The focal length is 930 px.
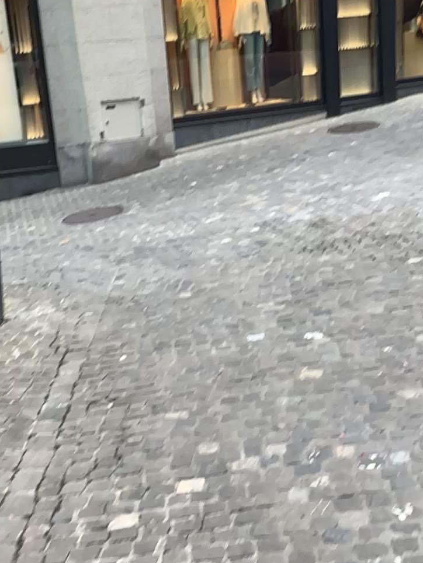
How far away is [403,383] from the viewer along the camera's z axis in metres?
4.21

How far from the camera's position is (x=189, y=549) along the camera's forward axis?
9.87ft

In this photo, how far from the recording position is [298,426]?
3880 millimetres

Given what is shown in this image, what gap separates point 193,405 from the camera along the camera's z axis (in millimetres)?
4299

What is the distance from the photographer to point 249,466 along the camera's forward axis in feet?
11.7
